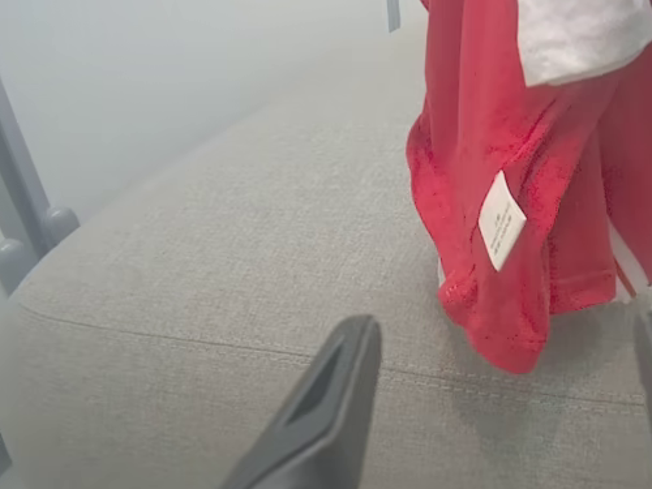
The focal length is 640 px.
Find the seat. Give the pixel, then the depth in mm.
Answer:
(273, 260), 435 mm

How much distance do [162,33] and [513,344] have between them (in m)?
0.843

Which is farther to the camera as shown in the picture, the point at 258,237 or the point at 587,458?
the point at 258,237

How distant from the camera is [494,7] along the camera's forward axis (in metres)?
0.248

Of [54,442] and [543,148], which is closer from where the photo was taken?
[543,148]

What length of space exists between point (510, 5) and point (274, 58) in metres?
1.003

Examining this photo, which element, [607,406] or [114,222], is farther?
[114,222]

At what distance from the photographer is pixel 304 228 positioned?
17.79 inches

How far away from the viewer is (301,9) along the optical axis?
125.4 cm

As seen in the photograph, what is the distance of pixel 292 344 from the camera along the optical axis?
387 millimetres

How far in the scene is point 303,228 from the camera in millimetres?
452

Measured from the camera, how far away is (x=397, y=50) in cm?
80.3

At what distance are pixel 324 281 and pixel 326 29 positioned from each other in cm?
103.7

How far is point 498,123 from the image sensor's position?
0.247m

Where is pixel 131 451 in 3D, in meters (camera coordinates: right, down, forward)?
(-0.118, 0.131, 0.441)

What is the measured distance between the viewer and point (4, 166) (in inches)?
31.55

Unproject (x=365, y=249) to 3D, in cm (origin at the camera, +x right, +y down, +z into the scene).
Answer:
(2.6, 0.3, 41.9)

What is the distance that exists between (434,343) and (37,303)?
0.916 feet
